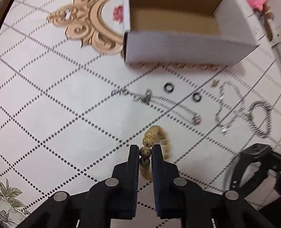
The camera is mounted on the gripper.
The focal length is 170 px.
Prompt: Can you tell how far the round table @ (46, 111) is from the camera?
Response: 19.6 cm

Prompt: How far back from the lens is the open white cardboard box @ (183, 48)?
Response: 18.9 cm

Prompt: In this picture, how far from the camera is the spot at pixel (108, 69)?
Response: 21.7 cm

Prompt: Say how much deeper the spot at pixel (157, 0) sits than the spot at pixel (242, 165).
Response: 6.3 cm

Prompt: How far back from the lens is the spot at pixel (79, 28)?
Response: 22.5 cm

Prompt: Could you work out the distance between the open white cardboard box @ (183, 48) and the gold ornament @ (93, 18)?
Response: 15.5 cm

